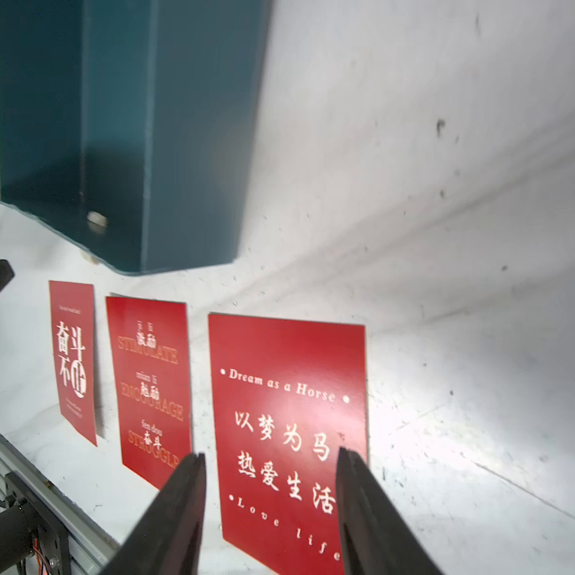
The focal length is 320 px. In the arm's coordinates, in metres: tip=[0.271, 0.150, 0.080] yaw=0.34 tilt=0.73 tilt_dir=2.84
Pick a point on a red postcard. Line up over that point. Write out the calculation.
Red postcard: pixel (288, 372)
Spot straight below the gripper: (353, 401)
Offset right in the picture ≈ -0.035 m
Offset up in the picture ≈ 0.006 m
Picture right, in the arm's axes = (cos(yaw), sin(yaw)) = (cos(0.34), sin(0.34)) = (0.943, 0.333)
Picture up, in the arm's axes = (-sin(yaw), cos(yaw)) = (-0.333, 0.943)
Move = offset right · picture right + offset up · picture up = -0.035 · (0.943, 0.333) + 0.006 · (-0.333, 0.943) = (-0.035, -0.006) m
Goal = tip + move = (0.271, 0.150) + (-0.035, -0.006) = (0.236, 0.144) m
Length of the move = √((-0.035)² + (-0.006)²) = 0.036 m
Already lined up (within 0.02 m)? 0.036 ≥ 0.02, so no
